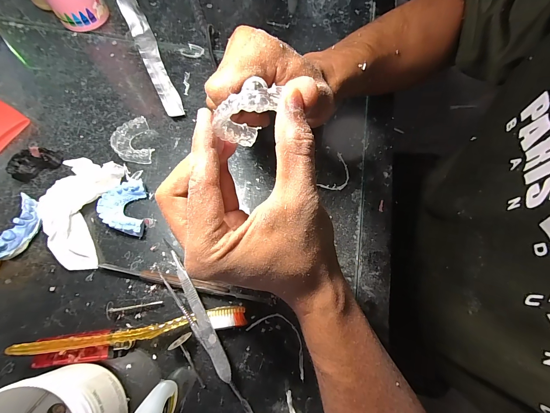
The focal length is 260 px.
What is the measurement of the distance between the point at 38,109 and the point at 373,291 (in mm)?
436

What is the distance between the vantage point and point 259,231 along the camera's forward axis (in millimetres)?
146

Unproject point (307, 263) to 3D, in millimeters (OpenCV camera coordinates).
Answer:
(19, 33, 150)

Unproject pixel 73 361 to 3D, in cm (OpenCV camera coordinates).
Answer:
(-17.3, 13.4, 22.3)

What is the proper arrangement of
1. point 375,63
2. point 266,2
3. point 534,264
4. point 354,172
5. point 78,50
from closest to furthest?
point 534,264 < point 375,63 < point 354,172 < point 78,50 < point 266,2

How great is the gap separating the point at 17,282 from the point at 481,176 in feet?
1.58

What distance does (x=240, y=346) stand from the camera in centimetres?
23.8

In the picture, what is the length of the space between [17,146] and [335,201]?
1.211 feet

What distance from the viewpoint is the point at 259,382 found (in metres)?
0.23

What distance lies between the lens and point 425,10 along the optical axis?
0.27m

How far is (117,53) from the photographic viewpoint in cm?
34.4

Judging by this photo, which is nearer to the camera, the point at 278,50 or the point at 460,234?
the point at 278,50

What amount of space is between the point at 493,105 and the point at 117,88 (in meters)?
0.44

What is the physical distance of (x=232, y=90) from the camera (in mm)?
174

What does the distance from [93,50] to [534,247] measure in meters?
0.53

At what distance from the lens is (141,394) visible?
22.4 cm

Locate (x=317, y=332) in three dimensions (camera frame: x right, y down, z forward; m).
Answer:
(0.027, 0.079, 0.164)

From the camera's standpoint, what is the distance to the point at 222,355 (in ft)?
0.71

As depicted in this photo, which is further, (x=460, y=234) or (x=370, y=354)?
(x=460, y=234)

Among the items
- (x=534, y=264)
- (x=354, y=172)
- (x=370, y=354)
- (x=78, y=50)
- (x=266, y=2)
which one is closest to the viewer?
(x=370, y=354)

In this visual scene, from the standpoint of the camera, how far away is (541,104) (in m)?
0.21

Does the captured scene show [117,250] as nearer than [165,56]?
Yes

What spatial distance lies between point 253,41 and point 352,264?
21.3 cm
